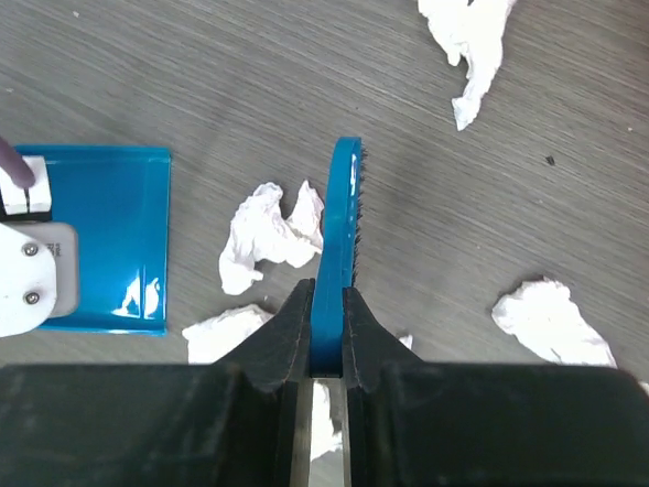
camera depth of the brush @ <341, 209> - 163 mm
Euclidean the table @ <554, 154>–the brush @ <341, 209> - 182 mm
far object the surface at <270, 335> vs the table @ <554, 154> - the table @ <554, 154>
the surface at <505, 8> depth estimate - 257 mm
real distance the surface at <529, 191> to the surface at <276, 190> - 164 mm
